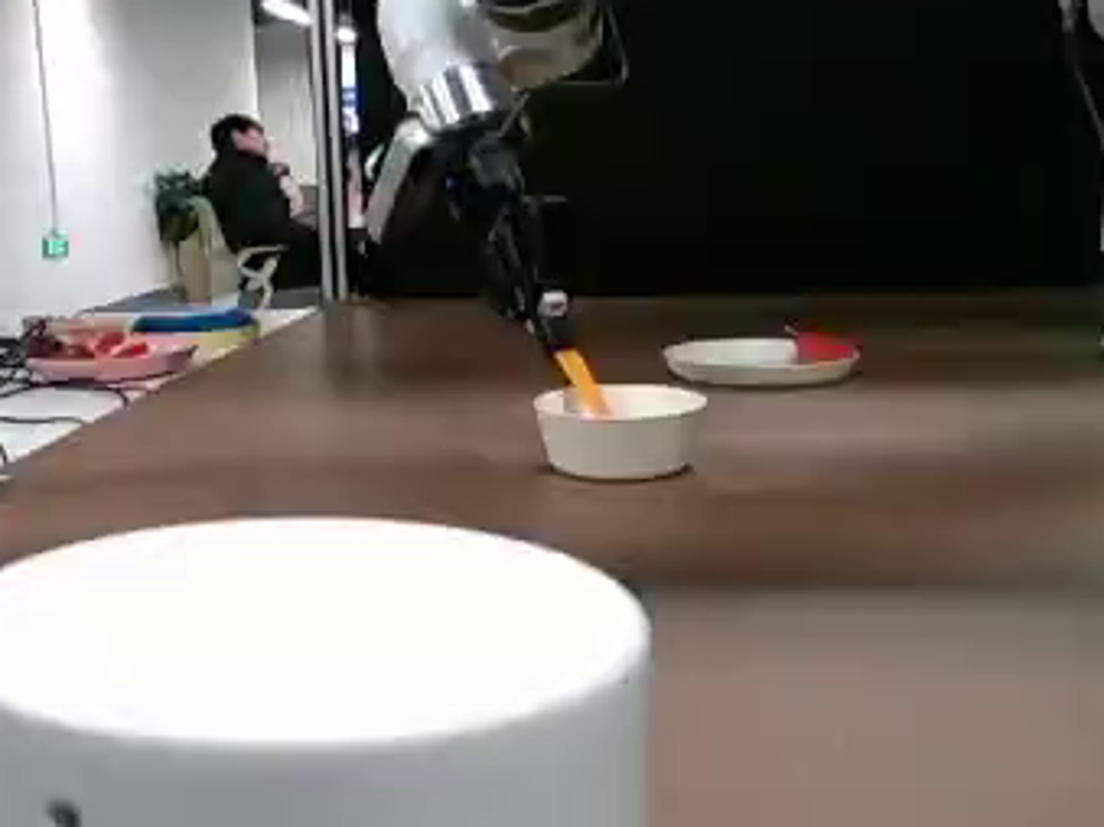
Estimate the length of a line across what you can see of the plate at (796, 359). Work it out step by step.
Physical size: about 17.5 cm
Edge pixels: (665, 359), (858, 359)
Size in pixels = 858 - 665 = 193 px
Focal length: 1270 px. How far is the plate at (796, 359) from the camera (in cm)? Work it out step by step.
Distance = focal length * physical size / size in pixels = 1270 * 17.5 / 193 = 115.2 cm
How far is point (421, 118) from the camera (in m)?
0.93
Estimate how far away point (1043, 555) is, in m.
0.65
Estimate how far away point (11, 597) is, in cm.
10.5
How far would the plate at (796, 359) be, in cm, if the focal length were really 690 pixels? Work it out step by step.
Distance = focal length * physical size / size in pixels = 690 * 17.5 / 193 = 62.6 cm
